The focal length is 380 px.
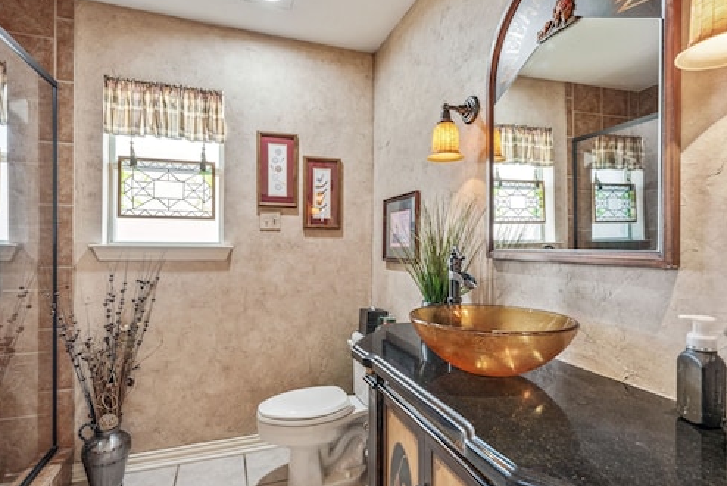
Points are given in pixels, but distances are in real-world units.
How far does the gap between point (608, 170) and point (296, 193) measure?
5.85 feet

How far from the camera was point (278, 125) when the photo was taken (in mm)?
2437

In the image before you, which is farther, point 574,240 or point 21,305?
point 21,305

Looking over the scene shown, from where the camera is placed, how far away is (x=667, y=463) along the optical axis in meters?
0.58

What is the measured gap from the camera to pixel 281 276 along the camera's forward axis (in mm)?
2418

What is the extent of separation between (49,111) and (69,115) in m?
0.09

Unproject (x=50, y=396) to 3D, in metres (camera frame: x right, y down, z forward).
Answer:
(-1.65, 0.82, 1.94)

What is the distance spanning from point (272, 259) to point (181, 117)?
974 millimetres

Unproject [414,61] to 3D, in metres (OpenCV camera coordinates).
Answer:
(0.27, -0.98, 2.11)

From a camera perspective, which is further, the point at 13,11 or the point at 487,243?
the point at 13,11

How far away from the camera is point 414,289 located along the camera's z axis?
6.64ft

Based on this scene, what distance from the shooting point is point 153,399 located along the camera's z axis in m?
2.13

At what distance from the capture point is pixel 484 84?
1527 mm

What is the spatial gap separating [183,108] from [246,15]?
0.64 meters

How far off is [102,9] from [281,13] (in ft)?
3.21

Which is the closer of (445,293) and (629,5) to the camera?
(629,5)

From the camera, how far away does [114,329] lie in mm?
2054

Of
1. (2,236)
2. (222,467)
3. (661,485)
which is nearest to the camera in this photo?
(661,485)

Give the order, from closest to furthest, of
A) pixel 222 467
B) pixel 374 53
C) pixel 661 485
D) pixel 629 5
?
1. pixel 661 485
2. pixel 629 5
3. pixel 222 467
4. pixel 374 53

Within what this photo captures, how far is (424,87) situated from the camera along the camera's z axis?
6.56 feet

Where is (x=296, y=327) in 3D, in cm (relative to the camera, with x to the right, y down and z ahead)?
(-43, 55, 243)

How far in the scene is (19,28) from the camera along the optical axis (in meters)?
2.00

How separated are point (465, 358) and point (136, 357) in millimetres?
1999
